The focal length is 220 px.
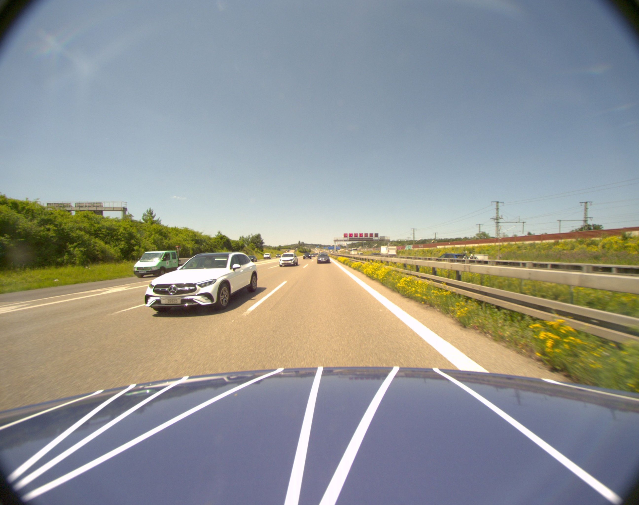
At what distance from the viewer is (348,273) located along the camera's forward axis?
56.1ft

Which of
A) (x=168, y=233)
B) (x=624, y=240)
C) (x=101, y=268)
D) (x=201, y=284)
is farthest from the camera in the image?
(x=168, y=233)

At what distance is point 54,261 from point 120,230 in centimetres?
838

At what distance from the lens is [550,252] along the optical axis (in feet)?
102

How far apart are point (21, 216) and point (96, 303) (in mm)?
17868

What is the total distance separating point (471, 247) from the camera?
50964 mm

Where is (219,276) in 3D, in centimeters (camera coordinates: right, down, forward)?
(-291, 62, 646)

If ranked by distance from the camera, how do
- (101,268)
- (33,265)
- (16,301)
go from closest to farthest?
1. (16,301)
2. (33,265)
3. (101,268)

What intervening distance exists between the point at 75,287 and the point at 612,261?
41.8 meters

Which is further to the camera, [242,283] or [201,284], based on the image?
[242,283]

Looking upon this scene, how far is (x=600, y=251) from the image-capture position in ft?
75.9

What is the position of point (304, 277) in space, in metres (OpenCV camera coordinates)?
(-1.09, 1.51, 14.81)

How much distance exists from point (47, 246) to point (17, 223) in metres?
2.47

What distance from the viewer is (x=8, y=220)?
1629cm

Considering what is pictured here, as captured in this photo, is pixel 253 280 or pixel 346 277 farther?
pixel 346 277

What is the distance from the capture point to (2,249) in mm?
15665

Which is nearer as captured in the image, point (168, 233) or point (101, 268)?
point (101, 268)

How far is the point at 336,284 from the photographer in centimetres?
1146

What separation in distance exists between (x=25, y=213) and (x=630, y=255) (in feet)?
182

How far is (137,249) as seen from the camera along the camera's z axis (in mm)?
25885

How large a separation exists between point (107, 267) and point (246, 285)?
847 inches

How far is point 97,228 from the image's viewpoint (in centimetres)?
2432

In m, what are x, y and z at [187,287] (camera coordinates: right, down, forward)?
(-3.41, 0.82, 5.73)
